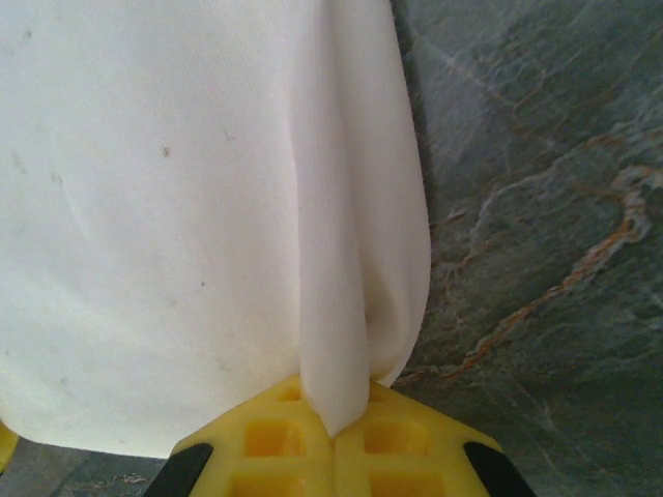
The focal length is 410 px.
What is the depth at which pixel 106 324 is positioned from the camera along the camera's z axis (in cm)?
11.6

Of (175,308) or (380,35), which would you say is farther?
(175,308)

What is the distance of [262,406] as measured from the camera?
0.076 m

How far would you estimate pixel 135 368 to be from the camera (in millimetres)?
118

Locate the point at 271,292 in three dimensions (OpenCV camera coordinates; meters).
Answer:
(-0.014, 0.011, 0.090)

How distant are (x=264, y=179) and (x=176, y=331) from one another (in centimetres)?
5.0

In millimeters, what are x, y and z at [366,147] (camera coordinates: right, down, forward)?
(5, -17, 71)

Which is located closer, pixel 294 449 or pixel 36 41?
pixel 294 449

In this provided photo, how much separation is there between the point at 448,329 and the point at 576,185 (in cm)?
3.6

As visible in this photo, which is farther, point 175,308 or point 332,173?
point 175,308

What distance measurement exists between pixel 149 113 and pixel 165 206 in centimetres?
2.0

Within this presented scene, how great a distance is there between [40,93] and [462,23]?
0.096m

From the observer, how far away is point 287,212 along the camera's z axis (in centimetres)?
8.2

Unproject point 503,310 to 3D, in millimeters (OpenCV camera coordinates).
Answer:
(31, 12, 75)

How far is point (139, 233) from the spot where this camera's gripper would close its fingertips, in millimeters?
62

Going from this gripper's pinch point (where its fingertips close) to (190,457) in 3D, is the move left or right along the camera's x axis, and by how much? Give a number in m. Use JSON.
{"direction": "left", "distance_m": 0.022}

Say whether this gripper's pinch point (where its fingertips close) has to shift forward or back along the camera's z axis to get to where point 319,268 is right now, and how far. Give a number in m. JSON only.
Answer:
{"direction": "back", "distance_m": 0.019}

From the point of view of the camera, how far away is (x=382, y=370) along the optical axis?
83 mm

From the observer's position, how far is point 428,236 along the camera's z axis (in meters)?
0.076

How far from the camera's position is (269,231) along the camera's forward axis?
0.280ft

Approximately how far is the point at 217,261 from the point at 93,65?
1.98 inches

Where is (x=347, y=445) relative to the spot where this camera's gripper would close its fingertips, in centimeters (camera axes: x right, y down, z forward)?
(0.1, -0.4, -3.0)

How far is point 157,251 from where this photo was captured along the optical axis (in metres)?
0.098

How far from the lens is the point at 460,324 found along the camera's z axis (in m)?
0.080

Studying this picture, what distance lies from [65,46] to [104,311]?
0.223 feet
